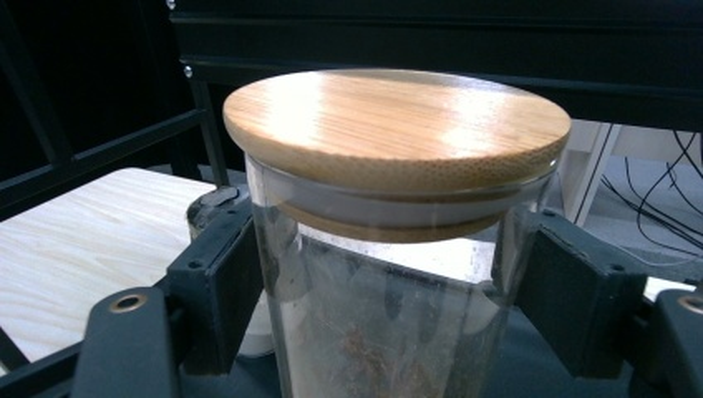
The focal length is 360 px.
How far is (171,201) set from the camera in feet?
1.479

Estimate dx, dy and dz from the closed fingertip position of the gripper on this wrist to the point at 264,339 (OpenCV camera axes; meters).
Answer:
(-0.066, 0.084, 0.127)

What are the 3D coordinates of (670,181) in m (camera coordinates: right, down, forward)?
(1.540, -0.091, 1.715)

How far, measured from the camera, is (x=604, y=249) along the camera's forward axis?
0.073m

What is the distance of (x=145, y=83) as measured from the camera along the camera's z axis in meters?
1.262

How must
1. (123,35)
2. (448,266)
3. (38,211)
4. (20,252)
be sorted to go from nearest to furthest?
(448,266) → (20,252) → (38,211) → (123,35)

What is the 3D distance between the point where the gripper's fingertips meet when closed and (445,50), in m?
0.147

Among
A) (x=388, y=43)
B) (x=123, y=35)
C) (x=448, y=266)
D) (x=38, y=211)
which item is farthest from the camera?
(x=123, y=35)

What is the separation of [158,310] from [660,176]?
7.535 ft

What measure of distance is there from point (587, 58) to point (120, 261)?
41.0cm

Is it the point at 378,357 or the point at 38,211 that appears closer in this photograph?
the point at 378,357

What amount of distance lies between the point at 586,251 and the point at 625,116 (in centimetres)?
16.7

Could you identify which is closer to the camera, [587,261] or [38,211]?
[587,261]

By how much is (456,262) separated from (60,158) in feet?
0.833

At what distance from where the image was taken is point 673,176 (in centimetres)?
171.1

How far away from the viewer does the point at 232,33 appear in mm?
261

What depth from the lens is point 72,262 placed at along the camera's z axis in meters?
0.350

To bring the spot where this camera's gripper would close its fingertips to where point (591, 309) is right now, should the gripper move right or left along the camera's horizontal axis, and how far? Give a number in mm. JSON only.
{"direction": "right", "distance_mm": 38}

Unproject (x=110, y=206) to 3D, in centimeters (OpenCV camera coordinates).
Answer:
(-29.6, 0.7, 44.0)

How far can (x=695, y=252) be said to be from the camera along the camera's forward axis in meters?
1.314

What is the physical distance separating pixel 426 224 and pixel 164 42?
1.446m

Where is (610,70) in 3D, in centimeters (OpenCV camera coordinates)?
(13.6, -6.8, 18.5)

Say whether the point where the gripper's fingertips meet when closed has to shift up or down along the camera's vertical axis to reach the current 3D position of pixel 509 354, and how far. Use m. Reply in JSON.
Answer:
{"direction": "down", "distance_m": 0.098}

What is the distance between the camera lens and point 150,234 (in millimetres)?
389

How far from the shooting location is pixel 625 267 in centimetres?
6.7

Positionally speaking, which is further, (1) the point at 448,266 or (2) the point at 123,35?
(2) the point at 123,35

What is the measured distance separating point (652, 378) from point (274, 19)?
26.0 cm
